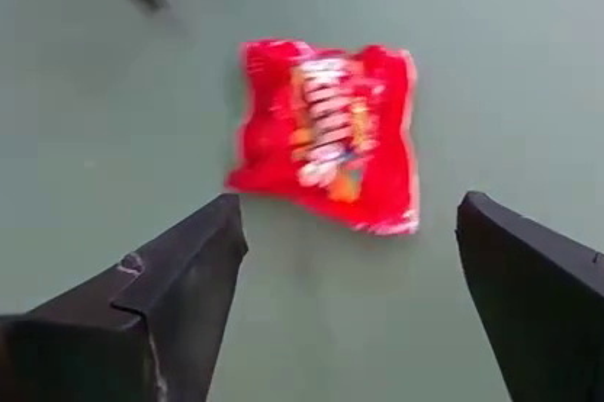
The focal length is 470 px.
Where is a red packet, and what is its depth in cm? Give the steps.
Location: (328, 134)
Endpoints: (240, 130), (410, 142)
Span in the image = sqrt((410 - 240)^2 + (142 - 130)^2) = 170 px
Real span ≈ 6.3 cm
Distance from the camera = focal length * real span / span in the image = 470 * 6.3 / 170 = 17.4 cm
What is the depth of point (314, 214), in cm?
17.4
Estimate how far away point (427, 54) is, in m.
0.20
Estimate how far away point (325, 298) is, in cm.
16.1
